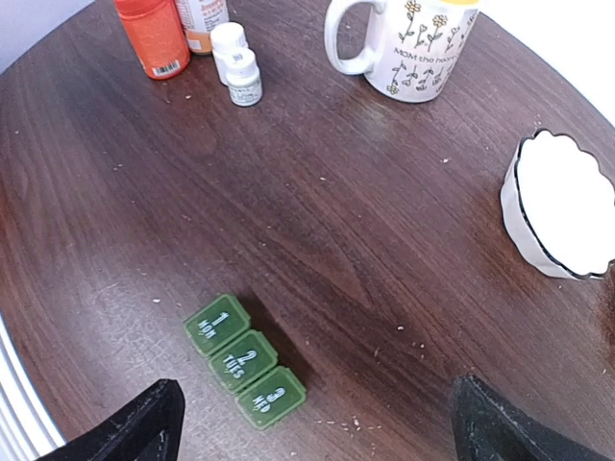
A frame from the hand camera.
Prompt: Suppose the orange bottle at pixel (150, 21) were carried across to the other side of the gripper. Would the gripper then be to the left of it, as the camera sees it?
Response: yes

Prompt: Imagine arms parked at each side of the frame. Which arm, left or right, would need to stretch less to reach the orange bottle at pixel (150, 21)?
Response: left

